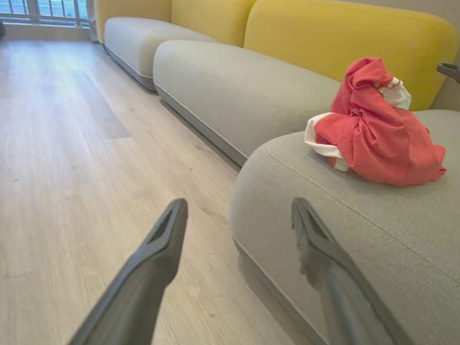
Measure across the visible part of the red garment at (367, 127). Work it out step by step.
Real span: about 18.5 cm
Opposite edges: (340, 88), (408, 184)
Apparent span = sqrt((408 - 340)^2 + (184 - 88)^2) = 118 px
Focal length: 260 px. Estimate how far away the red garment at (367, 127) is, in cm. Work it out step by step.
Distance from the camera = focal length * real span / apparent span = 260 * 18.5 / 118 = 40.8 cm
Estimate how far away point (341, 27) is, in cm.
118.9
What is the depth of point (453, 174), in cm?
46.1
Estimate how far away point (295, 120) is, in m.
0.786
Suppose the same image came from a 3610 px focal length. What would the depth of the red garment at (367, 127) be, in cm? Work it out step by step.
Distance from the camera = focal length * real span / apparent span = 3610 * 18.5 / 118 = 566.0 cm
